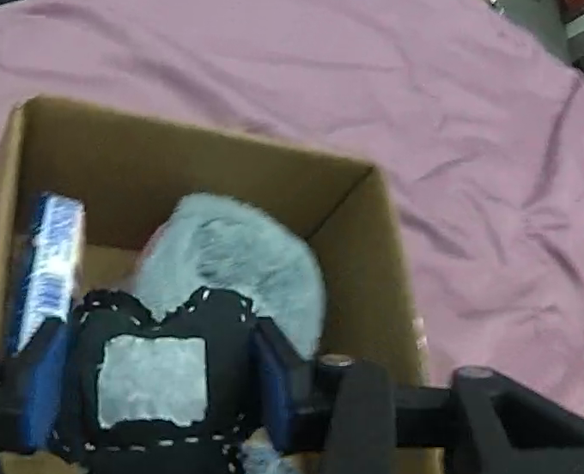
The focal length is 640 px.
How far is the black heart-shaped cushion at x=152, y=431 from me, looking through this camera?
Answer: About 12.2 cm.
Which is nearer to the camera, would you say: the open cardboard box at x=377, y=227 or the blue-and-white pack at x=50, y=259?
Answer: The blue-and-white pack.
i need the depth for pixel x=559, y=258
Answer: About 45.9 cm.
How far off is the black heart-shaped cushion at x=152, y=431 from the open cardboard box at x=377, y=227?
Answer: About 16.4 cm.
Which is closer to where the photo was taken from, pixel x=188, y=39 or pixel x=140, y=265?
Answer: Pixel x=140, y=265.
Roughly how far is pixel x=140, y=265 from the blue-and-white pack at x=50, y=259 in the actual scene?
Answer: About 3.4 cm.
Is pixel x=377, y=15 nearer the camera than pixel x=27, y=375 is?
Answer: No.
